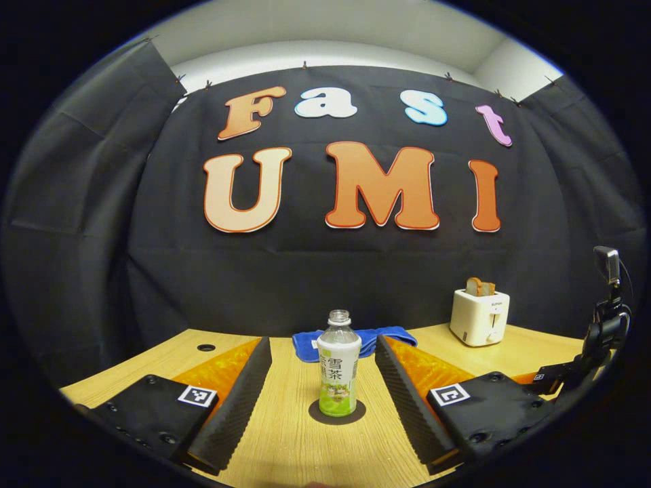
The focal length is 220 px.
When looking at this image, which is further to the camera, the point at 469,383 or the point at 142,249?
the point at 142,249

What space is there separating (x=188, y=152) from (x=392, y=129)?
77.1 centimetres

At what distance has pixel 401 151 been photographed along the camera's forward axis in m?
0.62

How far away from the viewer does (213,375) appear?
85 mm

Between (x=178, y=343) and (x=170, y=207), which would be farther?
(x=170, y=207)

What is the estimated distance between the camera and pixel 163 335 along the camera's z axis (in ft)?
1.92

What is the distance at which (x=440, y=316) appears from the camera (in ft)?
2.12

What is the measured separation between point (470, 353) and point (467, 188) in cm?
62.0

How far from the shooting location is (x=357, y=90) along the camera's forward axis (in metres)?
0.66

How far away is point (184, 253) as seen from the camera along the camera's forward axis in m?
0.60

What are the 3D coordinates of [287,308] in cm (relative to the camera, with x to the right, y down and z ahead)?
(-11.3, 21.5, 61.0)

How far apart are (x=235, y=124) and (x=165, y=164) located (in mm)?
342

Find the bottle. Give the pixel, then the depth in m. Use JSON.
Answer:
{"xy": [338, 372], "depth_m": 0.231}

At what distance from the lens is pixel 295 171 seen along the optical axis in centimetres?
62.4

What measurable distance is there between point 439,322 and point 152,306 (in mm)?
1051

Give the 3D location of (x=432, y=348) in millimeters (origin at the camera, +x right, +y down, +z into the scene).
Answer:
(299, 325, 480)

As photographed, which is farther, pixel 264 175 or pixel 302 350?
pixel 264 175

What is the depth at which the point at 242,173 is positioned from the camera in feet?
2.09
